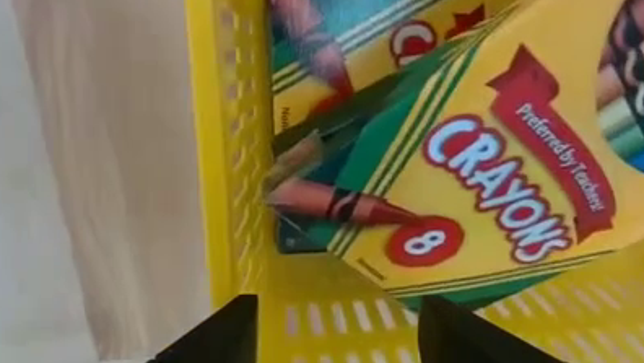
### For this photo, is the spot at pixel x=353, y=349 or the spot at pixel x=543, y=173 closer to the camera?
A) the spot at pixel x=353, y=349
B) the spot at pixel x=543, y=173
B

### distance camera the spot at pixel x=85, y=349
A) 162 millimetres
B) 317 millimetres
A

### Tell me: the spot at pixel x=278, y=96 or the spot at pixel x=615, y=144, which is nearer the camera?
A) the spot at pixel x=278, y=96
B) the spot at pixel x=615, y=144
B

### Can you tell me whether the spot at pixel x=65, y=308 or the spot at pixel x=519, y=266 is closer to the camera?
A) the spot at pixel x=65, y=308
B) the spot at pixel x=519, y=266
B

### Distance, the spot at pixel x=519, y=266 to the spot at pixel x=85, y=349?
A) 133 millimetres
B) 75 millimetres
A

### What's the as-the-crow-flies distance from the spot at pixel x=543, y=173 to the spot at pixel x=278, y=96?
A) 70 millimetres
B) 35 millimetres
A

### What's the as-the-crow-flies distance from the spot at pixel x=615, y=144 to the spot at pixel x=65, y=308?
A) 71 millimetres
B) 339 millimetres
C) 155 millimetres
C

